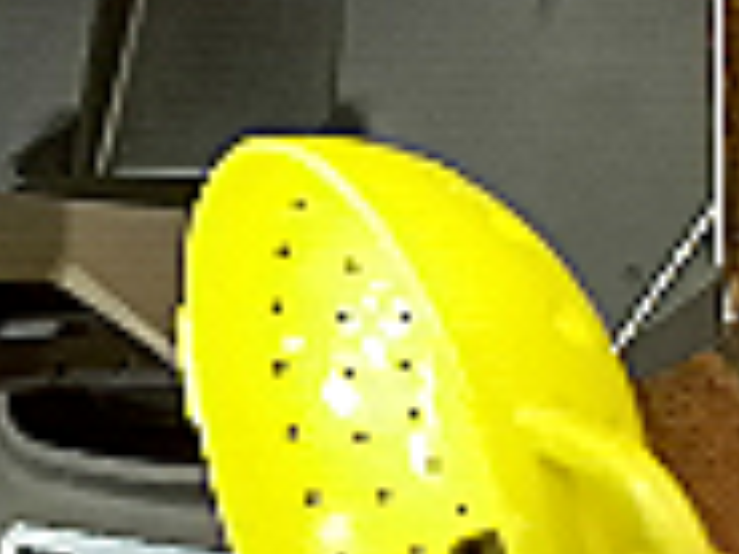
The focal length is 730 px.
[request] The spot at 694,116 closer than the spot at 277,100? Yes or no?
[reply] yes
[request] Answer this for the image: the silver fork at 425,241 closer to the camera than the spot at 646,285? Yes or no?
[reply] can't see any silver fork
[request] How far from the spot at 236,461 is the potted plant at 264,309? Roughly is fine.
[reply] not in frame
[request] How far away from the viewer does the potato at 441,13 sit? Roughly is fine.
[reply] not in frame
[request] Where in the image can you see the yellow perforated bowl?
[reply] 365,413
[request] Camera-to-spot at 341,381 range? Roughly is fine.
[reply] 211 mm
